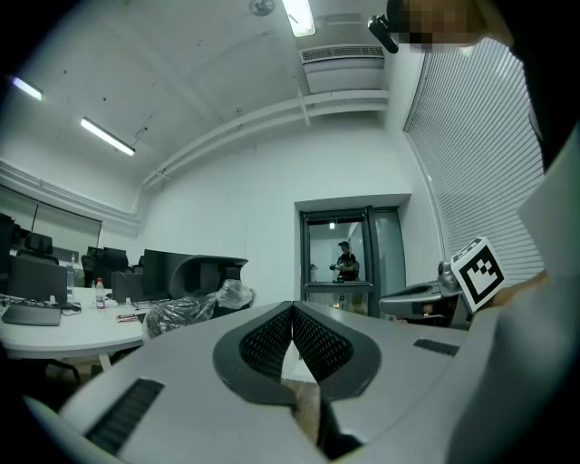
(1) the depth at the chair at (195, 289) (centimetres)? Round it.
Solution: 39
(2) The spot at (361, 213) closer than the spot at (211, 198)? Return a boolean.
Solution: true
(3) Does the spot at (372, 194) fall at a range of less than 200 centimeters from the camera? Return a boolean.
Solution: true
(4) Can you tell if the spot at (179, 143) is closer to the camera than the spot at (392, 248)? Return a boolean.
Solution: false
